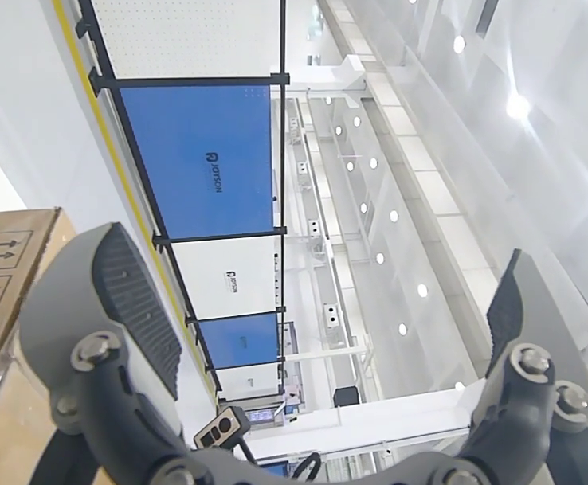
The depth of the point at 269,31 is 7.2 feet.
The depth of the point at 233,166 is 9.4 feet.
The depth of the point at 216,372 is 17.2 feet.
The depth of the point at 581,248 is 14.7 feet.
